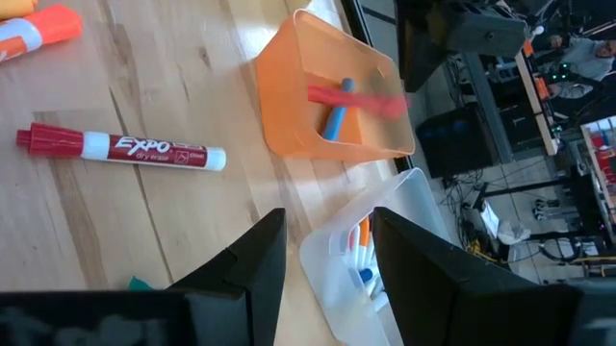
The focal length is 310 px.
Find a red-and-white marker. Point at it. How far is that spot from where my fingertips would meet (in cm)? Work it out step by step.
Where the fingertips would meet: pixel (337, 225), depth ≈ 10.9 cm
Red-and-white marker: pixel (50, 140), depth ≈ 16.8 cm
Ahead = object depth - fingertip depth = 16.8 - 10.9 = 5.9 cm
Right of the fingertips ≈ -14.9 cm
Down from the fingertips ≈ -3.5 cm
Straight-line distance = sqrt(ahead^2 + right^2 + down^2) = sqrt(5.9^2 + (-14.9)^2 + (-3.5)^2) = 16.4 cm
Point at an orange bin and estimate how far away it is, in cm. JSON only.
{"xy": [311, 56], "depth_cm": 34.7}
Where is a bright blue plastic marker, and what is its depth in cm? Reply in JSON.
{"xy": [337, 116], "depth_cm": 36.5}
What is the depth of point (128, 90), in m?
0.219
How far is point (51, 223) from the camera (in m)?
0.171
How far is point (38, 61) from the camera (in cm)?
18.5
